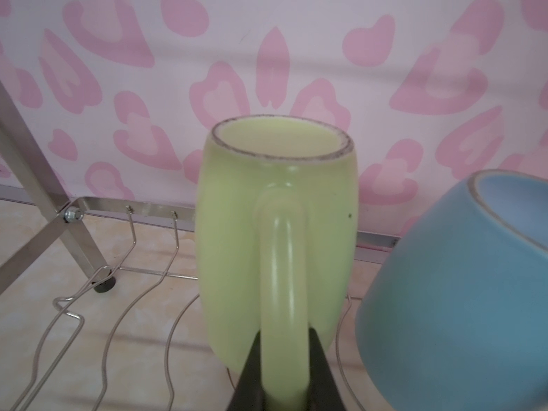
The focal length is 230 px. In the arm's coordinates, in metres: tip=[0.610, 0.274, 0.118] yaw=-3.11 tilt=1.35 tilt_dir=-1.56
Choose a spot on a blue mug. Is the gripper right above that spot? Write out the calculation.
Blue mug: pixel (489, 316)
Going straight down, the gripper lands at: (281, 344)
Error right in the picture ~ 0.068 m
Error up in the picture ~ -0.002 m
Picture right, in the arm's axes = (cos(yaw), sin(yaw)) = (cos(-3.11), sin(-3.11)) = (-1.000, -0.032)
Picture up, in the arm's axes = (-sin(yaw), cos(yaw)) = (0.032, -1.000)
Move = error right * picture right + error up * picture up = 0.068 * (-1.000, -0.032) + (-0.002) * (0.032, -1.000) = (-0.068, 0.000) m
New position = tip + move = (0.610, 0.274) + (-0.068, 0.000) = (0.542, 0.274) m
Distance to move = sqrt((-0.068)**2 + 0.000**2) = 0.068 m
Lined up (within 0.02 m)? 0.068 >= 0.02, so no
